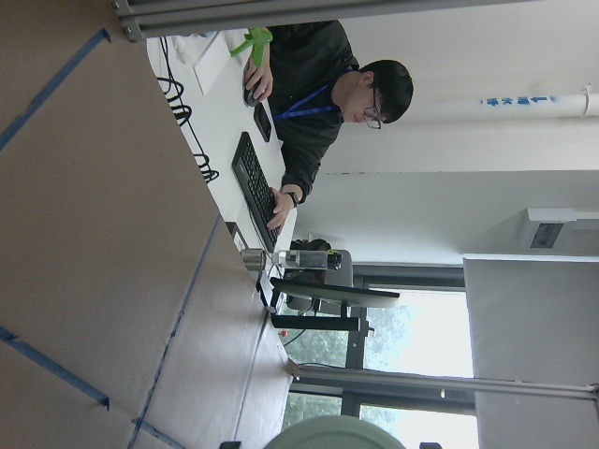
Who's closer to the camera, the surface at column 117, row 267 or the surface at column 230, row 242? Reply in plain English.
the surface at column 117, row 267
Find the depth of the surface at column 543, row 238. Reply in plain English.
It's 272.9 centimetres away.
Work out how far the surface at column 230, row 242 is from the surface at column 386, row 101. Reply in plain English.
Roughly 80.4 centimetres.
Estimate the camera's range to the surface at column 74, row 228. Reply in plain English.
The camera is 47.8 centimetres from the surface at column 74, row 228.
